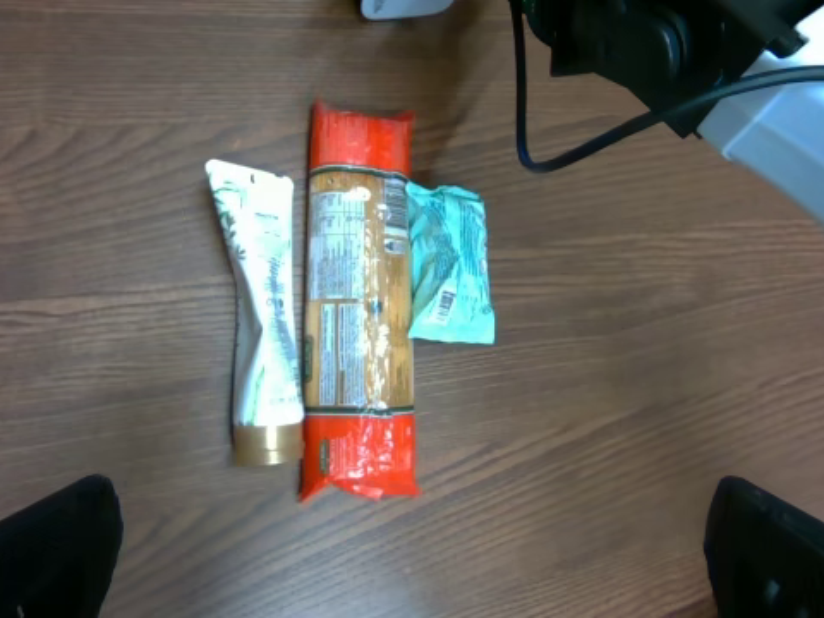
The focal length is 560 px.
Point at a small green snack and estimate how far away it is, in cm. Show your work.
Pixel: (454, 306)
Opposite edges: (449, 187), (451, 341)
Span in pixels = sqrt((451 - 449)**2 + (341 - 187)**2) = 154 px
True span ~ 12.3 cm
Depth = focal length * true span / span in pixels = 560 * 12.3 / 154 = 44.7 cm
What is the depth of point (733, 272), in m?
0.57
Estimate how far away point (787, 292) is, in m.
0.59
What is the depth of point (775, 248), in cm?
59.0
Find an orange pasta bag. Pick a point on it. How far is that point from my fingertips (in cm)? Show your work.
Where the fingertips would meet: at (398, 508), depth ~ 9.5 cm
Orange pasta bag: at (357, 345), depth ~ 40.5 cm
Forward = object depth - fingertip depth = 40.5 - 9.5 = 31.0 cm
Right of the fingertips ~ -3.2 cm
Down from the fingertips ~ -0.8 cm
Total distance = sqrt(forward**2 + right**2 + down**2) = sqrt(31.0**2 + (-3.2)**2 + (-0.8)**2) = 31.2 cm
